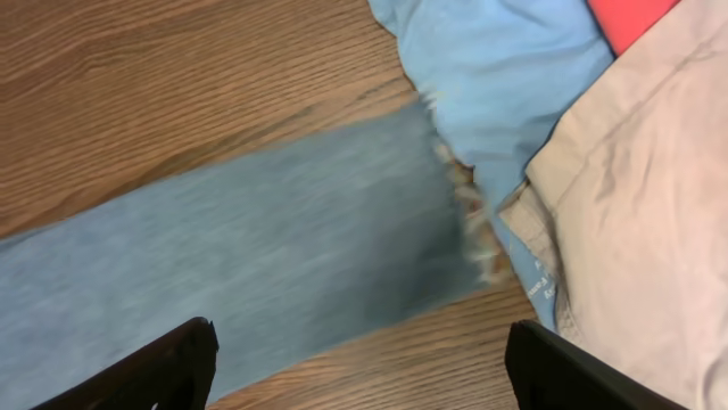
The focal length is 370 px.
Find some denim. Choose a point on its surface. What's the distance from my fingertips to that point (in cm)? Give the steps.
Where the fingertips would meet: at (359, 339), depth ≈ 9.5 cm
Denim: at (294, 243), depth ≈ 26.5 cm
Forward = object depth − fingertip depth = 26.5 − 9.5 = 17.0 cm
Right of the fingertips ≈ -4.8 cm
Down from the fingertips ≈ -0.6 cm
Distance = √(forward² + right² + down²) = √(17.0² + (-4.8)² + (-0.6)²) = 17.7 cm
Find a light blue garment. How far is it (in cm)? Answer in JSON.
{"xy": [504, 57], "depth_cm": 23.3}
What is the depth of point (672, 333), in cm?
23.0
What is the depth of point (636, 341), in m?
0.23
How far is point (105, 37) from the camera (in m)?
0.27
